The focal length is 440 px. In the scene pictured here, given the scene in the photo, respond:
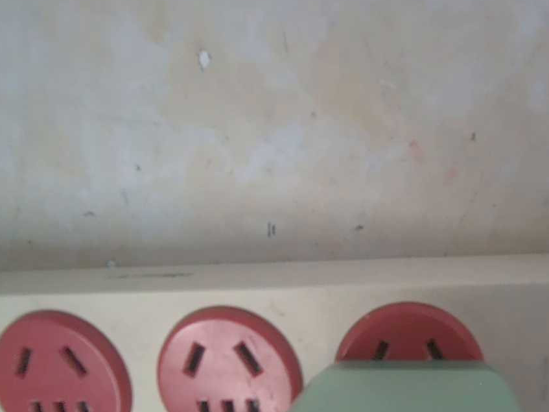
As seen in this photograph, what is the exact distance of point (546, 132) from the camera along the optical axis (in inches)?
4.16

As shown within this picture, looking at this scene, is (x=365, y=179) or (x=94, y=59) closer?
(x=365, y=179)

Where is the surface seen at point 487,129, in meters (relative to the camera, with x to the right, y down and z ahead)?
(0.057, -0.020, 0.111)

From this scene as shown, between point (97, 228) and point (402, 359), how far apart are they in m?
0.104

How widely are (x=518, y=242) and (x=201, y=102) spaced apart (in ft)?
0.317

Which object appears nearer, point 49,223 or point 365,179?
point 365,179

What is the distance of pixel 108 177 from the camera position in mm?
151

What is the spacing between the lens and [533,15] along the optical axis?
0.106 metres

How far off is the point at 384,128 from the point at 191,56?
0.056 metres

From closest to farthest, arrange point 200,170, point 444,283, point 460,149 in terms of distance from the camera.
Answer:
point 444,283 → point 460,149 → point 200,170

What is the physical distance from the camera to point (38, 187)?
0.524 ft

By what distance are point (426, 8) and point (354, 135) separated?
0.114ft

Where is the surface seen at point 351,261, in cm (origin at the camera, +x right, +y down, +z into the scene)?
(2.2, 1.5, 12.2)

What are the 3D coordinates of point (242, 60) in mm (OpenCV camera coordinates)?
(-6, -36, 134)

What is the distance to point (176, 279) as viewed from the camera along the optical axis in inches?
4.98

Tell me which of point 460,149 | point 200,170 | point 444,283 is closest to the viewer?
point 444,283

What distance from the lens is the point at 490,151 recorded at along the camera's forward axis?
0.365ft

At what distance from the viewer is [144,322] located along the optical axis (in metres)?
0.120

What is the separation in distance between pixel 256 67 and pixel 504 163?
0.072 metres

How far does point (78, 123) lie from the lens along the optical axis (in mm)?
153

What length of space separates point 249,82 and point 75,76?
0.051 metres

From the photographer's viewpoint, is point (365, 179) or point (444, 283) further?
point (365, 179)

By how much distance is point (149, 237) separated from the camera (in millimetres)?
149
